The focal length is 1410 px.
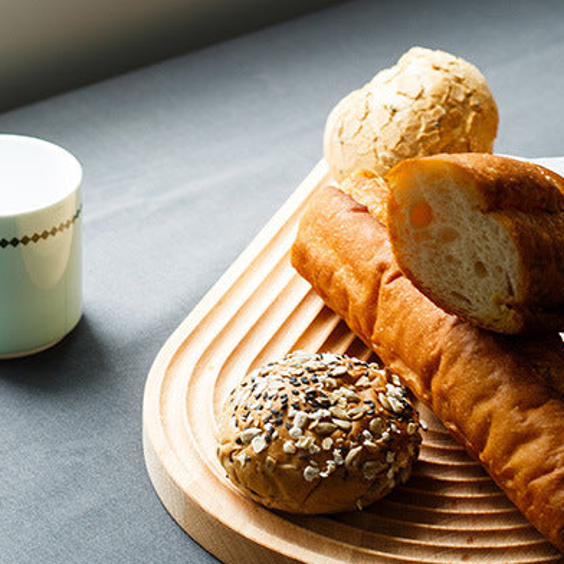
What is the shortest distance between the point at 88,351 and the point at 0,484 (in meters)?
0.15

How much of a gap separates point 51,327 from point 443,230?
0.29 meters

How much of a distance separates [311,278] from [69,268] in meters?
0.17

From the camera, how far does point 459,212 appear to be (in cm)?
85

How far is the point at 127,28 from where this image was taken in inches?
57.5

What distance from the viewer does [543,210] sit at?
2.80 feet

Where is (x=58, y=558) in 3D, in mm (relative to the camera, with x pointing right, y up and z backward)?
(-130, -161, -822)

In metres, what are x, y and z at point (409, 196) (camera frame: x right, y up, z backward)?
(0.08, 0.05, -0.86)

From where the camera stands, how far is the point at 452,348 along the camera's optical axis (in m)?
0.87

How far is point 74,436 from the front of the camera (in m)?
0.92

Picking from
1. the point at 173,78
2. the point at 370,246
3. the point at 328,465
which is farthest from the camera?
the point at 173,78

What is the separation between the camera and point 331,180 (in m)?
1.14

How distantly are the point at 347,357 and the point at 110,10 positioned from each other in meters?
0.67

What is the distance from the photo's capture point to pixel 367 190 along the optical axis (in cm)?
102

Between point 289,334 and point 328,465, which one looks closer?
point 328,465

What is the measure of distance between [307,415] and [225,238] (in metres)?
0.35

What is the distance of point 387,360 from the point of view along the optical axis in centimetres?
92

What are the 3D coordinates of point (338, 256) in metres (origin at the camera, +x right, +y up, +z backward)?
(0.04, 0.02, -0.97)

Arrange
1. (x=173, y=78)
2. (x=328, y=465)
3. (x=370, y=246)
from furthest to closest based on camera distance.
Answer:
(x=173, y=78) > (x=370, y=246) > (x=328, y=465)

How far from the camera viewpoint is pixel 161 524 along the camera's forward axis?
852mm

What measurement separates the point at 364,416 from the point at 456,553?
0.09m

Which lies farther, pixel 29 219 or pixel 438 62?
pixel 438 62

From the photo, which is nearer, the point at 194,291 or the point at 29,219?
the point at 29,219
